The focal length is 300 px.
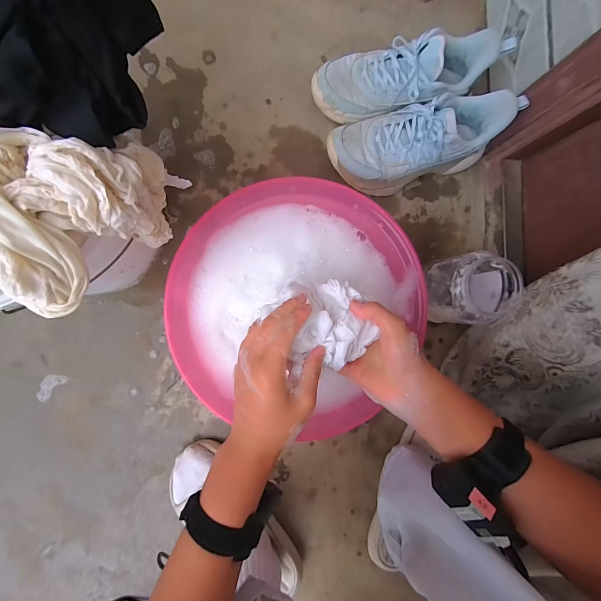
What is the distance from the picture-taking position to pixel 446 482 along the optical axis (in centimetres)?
27.8

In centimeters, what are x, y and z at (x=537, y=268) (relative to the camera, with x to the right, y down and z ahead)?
(39.0, -5.2, 50.0)

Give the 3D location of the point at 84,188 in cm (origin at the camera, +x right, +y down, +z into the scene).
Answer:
(-14.8, -7.6, 20.7)

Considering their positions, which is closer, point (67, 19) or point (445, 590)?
point (67, 19)

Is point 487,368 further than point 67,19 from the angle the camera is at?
Yes

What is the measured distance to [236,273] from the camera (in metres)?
0.423

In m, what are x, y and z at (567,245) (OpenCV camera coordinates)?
(0.399, -0.082, 0.454)

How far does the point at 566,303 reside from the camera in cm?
33.7

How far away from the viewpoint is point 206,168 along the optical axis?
50.4 centimetres

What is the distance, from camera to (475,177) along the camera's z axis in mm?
560

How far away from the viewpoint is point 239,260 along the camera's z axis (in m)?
0.422

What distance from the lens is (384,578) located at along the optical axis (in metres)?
0.525

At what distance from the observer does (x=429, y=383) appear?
1.025ft

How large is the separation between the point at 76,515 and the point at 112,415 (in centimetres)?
16.4

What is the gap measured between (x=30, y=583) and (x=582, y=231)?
0.977 metres

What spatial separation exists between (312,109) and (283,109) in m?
0.051

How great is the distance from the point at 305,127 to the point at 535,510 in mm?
586

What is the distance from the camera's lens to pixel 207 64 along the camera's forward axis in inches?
19.77

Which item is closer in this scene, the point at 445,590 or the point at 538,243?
the point at 445,590

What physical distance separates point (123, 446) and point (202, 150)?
498mm

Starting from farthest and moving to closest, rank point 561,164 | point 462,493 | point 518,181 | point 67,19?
point 518,181 → point 561,164 → point 462,493 → point 67,19

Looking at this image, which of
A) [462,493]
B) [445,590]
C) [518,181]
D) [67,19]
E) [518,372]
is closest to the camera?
[67,19]

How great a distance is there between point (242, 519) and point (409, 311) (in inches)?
12.45
